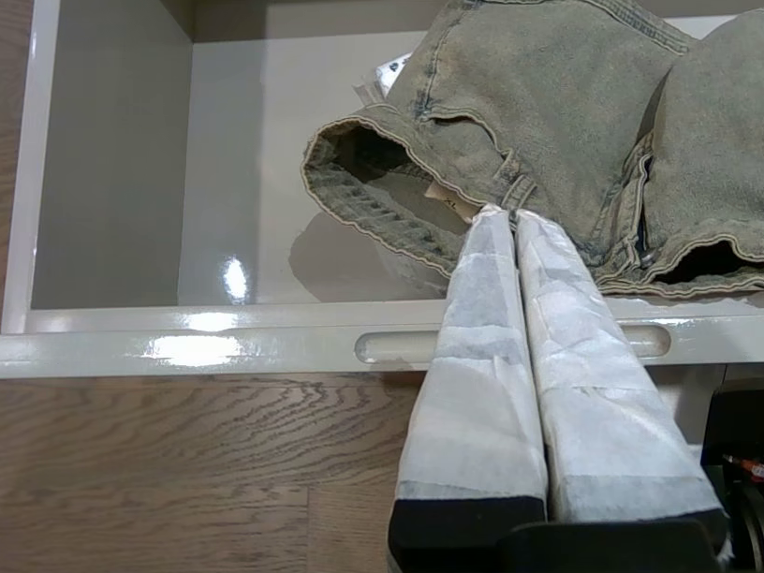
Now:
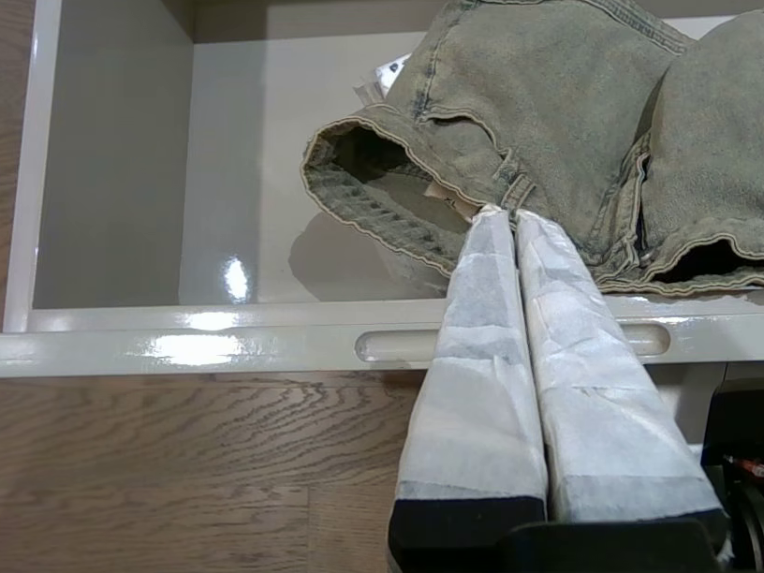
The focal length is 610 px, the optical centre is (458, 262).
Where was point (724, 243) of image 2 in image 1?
[725, 245]
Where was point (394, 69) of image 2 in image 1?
[395, 69]
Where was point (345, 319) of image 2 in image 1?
[344, 320]
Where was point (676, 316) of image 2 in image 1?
[677, 318]
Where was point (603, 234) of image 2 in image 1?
[604, 235]
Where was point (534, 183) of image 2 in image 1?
[535, 183]
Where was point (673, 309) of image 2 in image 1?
[674, 311]
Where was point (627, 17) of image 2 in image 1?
[629, 17]
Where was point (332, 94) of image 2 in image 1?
[332, 93]
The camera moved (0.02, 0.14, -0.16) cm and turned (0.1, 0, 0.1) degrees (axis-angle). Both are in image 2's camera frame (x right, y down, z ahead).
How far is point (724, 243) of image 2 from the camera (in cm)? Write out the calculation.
Same point in image 1: (725, 245)
Lens distortion: small
Without the rotation = (725, 245) rotated by (-0.1, 0, -0.1) degrees = (725, 246)
Shift in y = 246 - 243 = 3 px, too small to triangulate
Depth ~ 31.7 cm
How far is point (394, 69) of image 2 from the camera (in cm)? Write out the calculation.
Same point in image 1: (395, 69)
Lens distortion: small
Without the rotation = (395, 69) rotated by (-0.1, 0, -0.1) degrees = (395, 70)
Shift in x = 395 - 394 = 1 px, too small to triangulate
Depth ~ 45.4 cm
